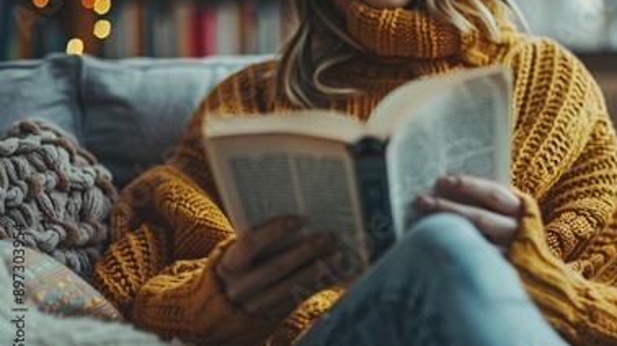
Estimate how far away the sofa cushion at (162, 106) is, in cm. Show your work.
Endpoints: (80, 56), (269, 56)
Real size: about 31.1 cm
Size in the image = 269 - 80 = 189 px
Focal length: about 970 px
Distance = focal length * real size / size in the image = 970 * 31.1 / 189 = 159.6 cm
